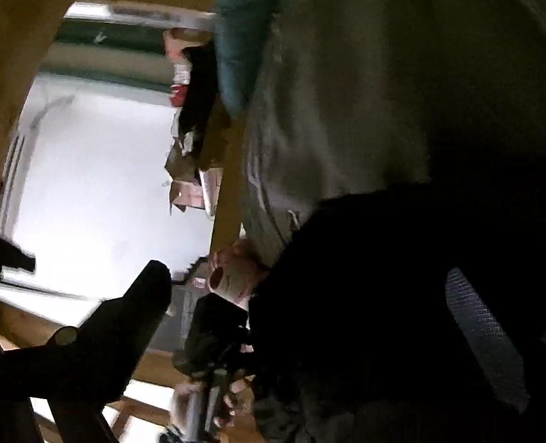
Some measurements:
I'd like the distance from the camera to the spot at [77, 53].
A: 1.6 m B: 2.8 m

A

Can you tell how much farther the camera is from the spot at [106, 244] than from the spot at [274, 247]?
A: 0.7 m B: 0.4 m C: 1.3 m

C

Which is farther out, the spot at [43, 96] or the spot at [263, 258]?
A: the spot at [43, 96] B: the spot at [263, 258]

A

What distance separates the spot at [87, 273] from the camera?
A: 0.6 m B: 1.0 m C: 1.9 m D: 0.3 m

C

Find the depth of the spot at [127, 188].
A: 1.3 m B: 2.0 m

B

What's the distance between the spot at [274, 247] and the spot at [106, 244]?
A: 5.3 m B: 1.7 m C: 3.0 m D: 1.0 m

B

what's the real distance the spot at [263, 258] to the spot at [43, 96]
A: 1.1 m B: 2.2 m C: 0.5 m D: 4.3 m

B

